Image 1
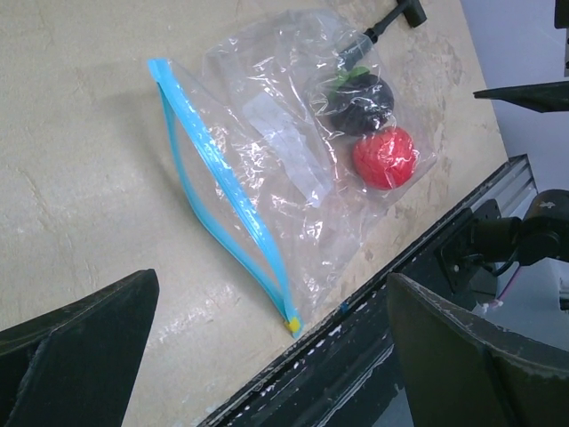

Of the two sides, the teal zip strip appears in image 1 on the left.
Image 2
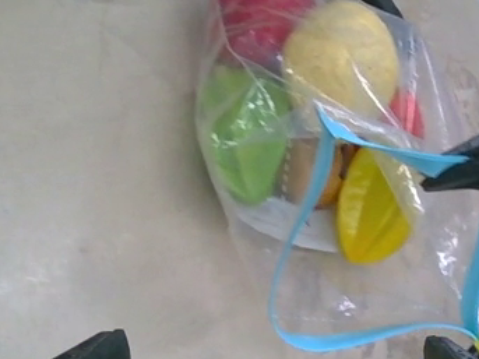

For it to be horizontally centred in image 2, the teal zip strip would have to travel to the left.
